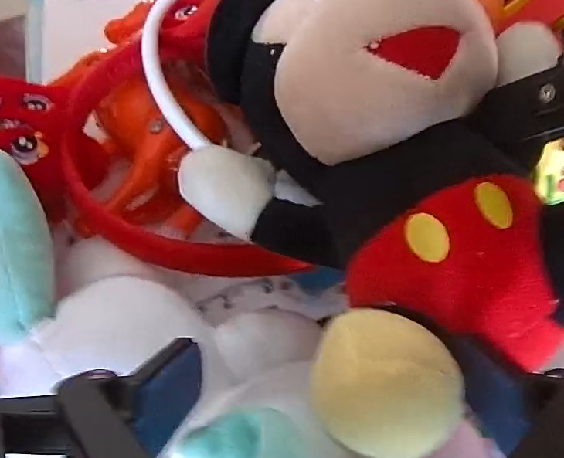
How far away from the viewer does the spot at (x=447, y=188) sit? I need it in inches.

6.1 in

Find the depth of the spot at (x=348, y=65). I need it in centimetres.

15.8 cm

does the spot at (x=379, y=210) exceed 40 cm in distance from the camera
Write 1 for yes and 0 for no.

0

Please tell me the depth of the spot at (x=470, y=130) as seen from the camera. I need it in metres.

0.167 m

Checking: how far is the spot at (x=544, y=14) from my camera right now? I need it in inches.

8.1 in

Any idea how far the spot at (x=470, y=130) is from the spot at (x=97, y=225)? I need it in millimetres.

151 mm

